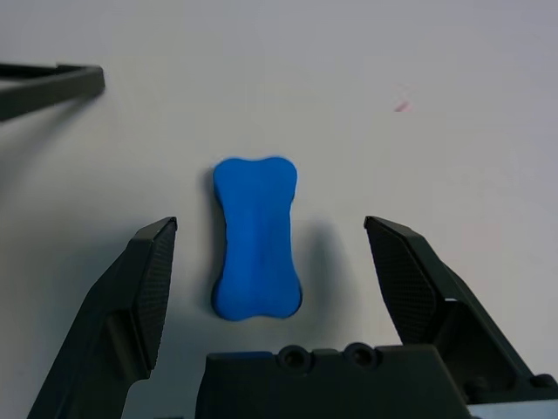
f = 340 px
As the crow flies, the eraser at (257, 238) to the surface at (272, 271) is 1.6 centimeters.
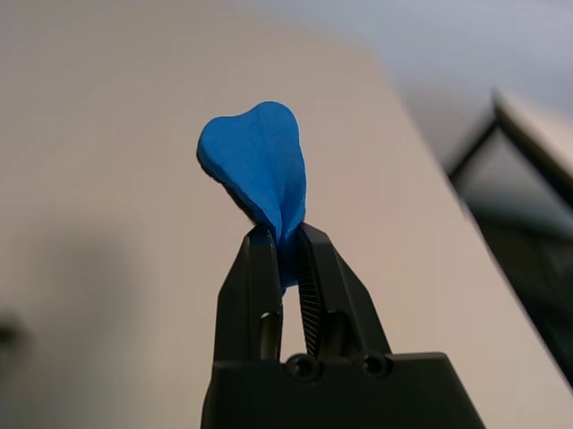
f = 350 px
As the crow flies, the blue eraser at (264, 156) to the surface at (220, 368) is 8.9 centimeters.
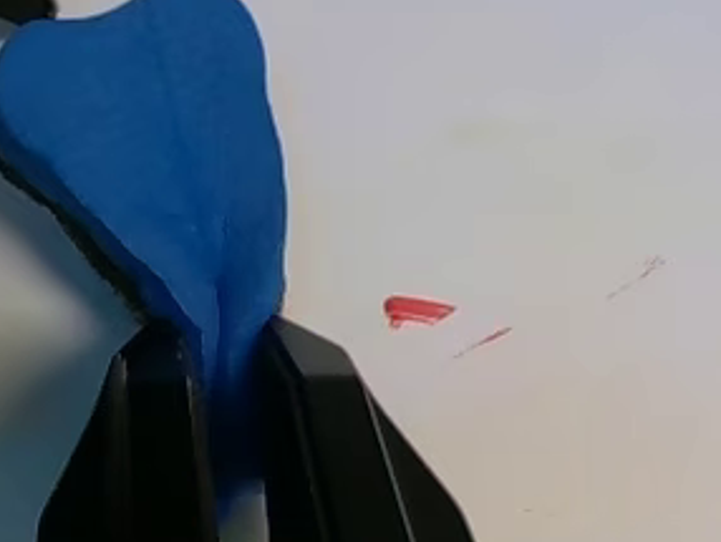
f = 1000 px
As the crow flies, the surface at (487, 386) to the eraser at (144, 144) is 7.6 centimeters.
